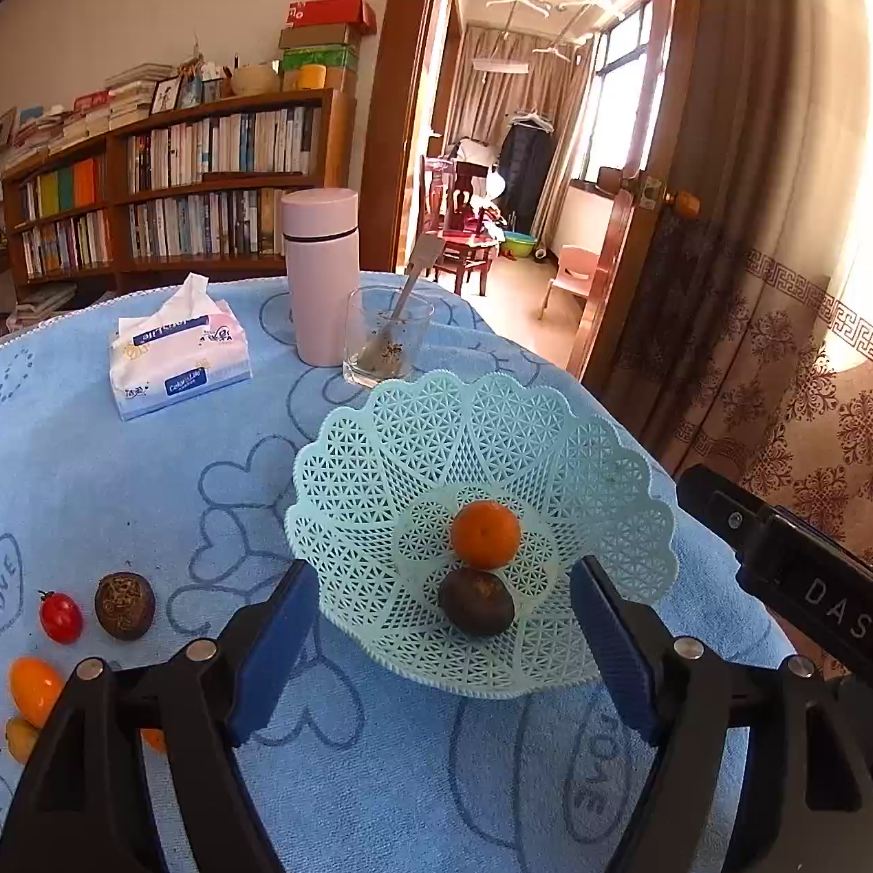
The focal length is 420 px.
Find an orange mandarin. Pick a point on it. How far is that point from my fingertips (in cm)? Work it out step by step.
Where the fingertips would meet: at (443, 563), depth ≈ 13.1 cm
Orange mandarin: at (485, 534), depth ≈ 22.8 cm
Forward = object depth − fingertip depth = 22.8 − 13.1 = 9.7 cm
Right of the fingertips ≈ 2.3 cm
Down from the fingertips ≈ 1.0 cm
Distance = √(forward² + right² + down²) = √(9.7² + 2.3² + 1.0²) = 10.0 cm
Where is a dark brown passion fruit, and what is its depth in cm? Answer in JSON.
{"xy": [477, 601], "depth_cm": 19.7}
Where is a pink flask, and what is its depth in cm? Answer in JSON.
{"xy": [320, 274], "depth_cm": 31.4}
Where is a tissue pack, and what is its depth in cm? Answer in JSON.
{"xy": [177, 353], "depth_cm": 29.0}
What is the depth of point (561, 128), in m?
3.443
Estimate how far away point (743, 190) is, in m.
0.637
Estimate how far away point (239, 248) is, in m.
1.116
